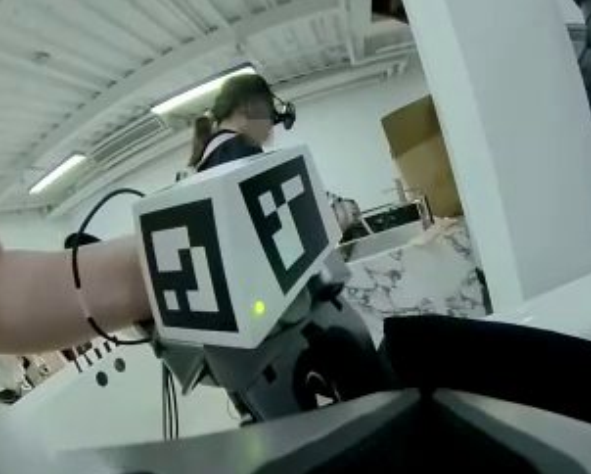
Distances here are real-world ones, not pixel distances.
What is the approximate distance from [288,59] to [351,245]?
10.373 feet

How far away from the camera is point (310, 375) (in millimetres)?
174

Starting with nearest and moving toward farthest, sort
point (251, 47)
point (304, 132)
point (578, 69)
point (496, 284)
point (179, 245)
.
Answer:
point (179, 245)
point (578, 69)
point (496, 284)
point (251, 47)
point (304, 132)

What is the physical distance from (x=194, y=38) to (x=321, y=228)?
344.5cm

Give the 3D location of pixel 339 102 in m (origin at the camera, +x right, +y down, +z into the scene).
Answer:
(0.471, -1.721, 3.681)

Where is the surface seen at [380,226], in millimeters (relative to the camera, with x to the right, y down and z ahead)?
(465, -62, 1623)

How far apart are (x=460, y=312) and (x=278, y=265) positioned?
81.2 cm

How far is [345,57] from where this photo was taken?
3.581m

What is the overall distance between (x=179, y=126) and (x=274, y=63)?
1653mm

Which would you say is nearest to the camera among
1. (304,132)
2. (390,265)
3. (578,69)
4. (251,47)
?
(578,69)

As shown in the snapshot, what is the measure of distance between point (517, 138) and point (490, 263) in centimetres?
30.4

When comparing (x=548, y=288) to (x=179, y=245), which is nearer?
(x=179, y=245)

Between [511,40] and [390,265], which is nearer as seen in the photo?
[511,40]

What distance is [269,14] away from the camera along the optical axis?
102.81 inches

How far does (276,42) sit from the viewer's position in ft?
10.188

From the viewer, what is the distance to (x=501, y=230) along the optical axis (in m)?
0.444

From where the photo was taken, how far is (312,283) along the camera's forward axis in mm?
165

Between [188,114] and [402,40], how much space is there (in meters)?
3.054

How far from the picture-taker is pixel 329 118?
374.0 cm

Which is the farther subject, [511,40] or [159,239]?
[511,40]

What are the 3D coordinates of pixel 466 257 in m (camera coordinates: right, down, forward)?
(0.466, 0.058, 0.725)

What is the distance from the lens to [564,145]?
1.197 feet

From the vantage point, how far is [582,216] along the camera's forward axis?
1.215 ft
